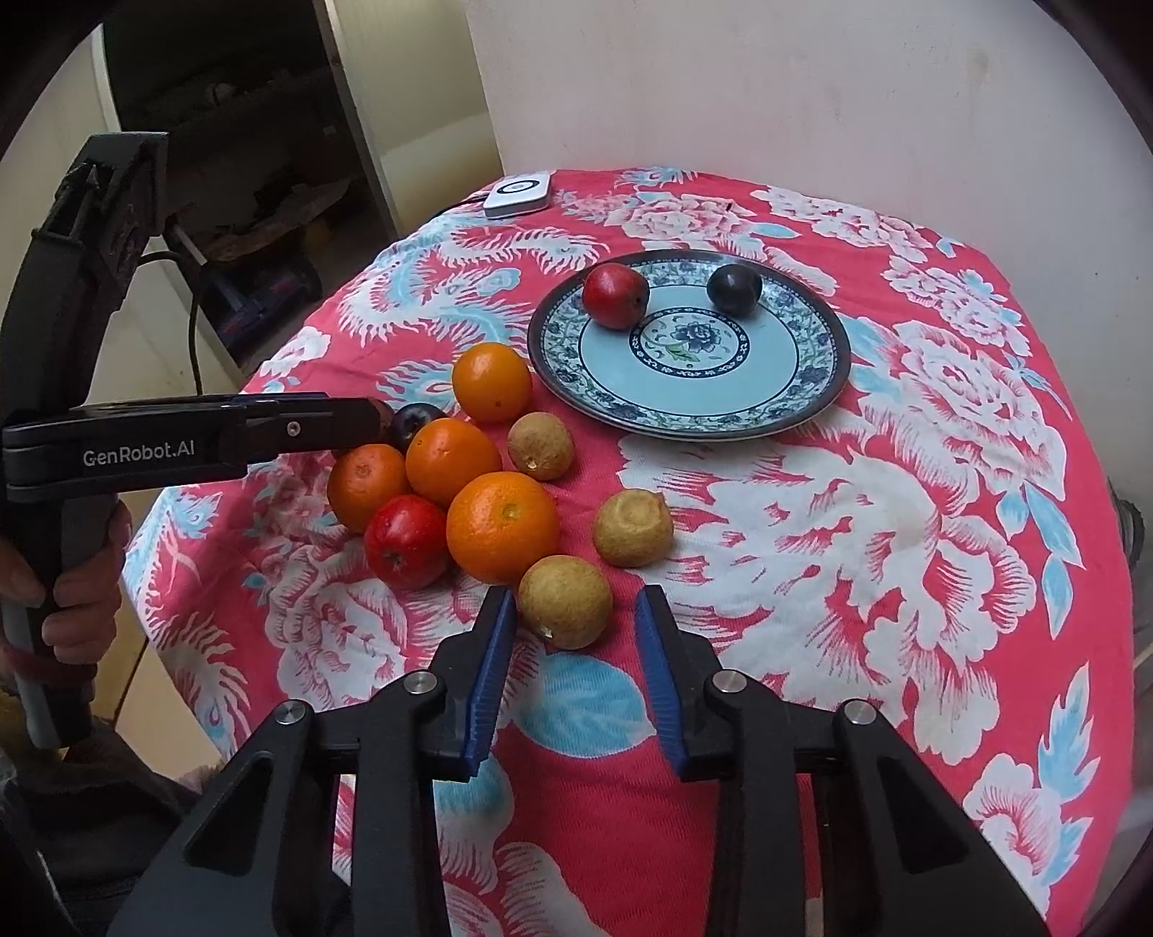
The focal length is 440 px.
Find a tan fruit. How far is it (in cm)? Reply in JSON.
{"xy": [566, 600], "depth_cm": 11.0}
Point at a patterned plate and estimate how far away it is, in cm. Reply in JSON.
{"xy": [808, 393], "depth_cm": 15.9}
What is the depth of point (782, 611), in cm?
12.0
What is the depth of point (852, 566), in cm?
12.3
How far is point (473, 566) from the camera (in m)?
0.12
